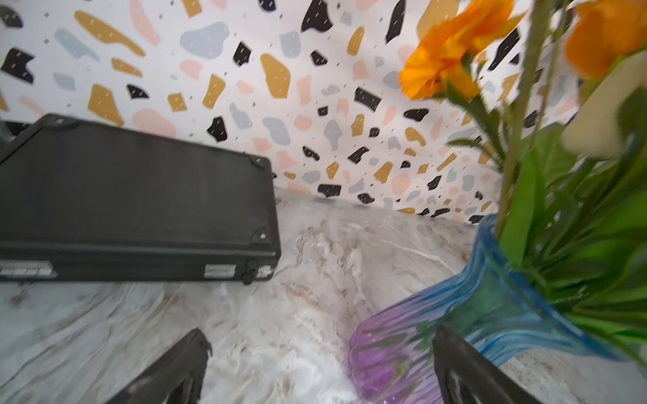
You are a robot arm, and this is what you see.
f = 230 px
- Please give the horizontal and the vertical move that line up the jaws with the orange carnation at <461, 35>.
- 81 mm to the right and 113 mm up
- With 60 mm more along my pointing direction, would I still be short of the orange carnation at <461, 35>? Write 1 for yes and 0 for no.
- 1
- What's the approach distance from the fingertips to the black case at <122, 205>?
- 159 mm
